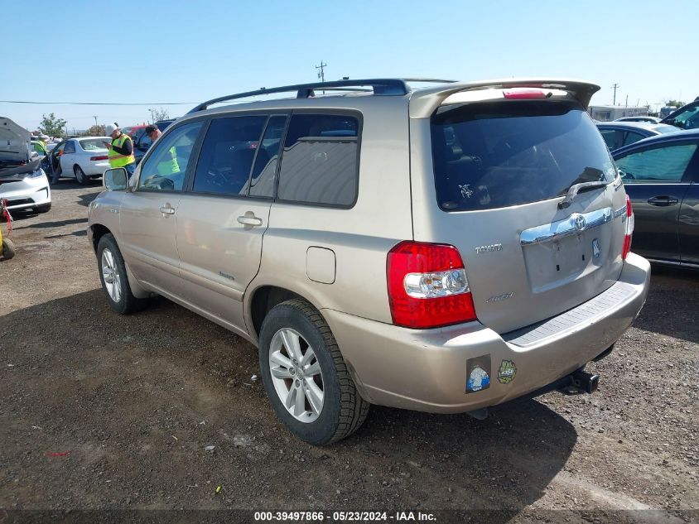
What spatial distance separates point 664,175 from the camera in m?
5.36

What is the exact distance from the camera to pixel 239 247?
3.20 m

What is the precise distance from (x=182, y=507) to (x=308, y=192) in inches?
64.4

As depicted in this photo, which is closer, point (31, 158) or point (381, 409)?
point (381, 409)

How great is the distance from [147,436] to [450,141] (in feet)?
7.71

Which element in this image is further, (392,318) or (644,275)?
(644,275)

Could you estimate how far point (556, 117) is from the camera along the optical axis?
2.89 metres

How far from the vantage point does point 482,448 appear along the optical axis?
2.93 m

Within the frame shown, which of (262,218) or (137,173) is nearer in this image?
(262,218)

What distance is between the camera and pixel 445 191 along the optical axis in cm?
236

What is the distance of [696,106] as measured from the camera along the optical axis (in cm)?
1166

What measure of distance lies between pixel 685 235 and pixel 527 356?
11.7 ft

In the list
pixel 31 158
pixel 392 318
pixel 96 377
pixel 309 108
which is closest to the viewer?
pixel 392 318

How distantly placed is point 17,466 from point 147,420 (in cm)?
69

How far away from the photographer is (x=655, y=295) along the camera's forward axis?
201 inches

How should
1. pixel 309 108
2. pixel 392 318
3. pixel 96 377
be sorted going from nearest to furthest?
pixel 392 318 < pixel 309 108 < pixel 96 377

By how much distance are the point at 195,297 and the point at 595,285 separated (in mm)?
2589

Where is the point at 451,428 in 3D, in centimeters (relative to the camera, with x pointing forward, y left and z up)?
(314, -59, -95)

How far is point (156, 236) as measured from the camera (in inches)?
164

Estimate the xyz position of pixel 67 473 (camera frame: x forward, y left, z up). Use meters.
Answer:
(2.84, 1.46, -1.10)

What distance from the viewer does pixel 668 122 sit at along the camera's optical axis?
12.3m

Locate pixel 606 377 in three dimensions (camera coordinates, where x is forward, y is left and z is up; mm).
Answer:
(3650, -1709, -765)

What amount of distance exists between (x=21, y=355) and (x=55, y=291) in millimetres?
1866
